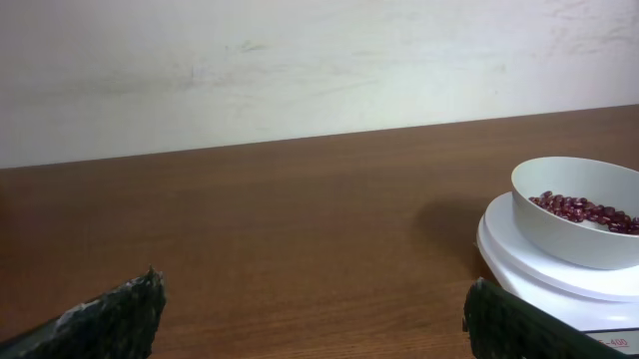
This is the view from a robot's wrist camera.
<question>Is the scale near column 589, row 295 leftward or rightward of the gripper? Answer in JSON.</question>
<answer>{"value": "right"}</answer>
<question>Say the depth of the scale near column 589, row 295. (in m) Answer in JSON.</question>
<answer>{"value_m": 0.25}</answer>
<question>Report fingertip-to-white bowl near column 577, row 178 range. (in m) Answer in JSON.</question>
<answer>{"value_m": 0.34}</answer>
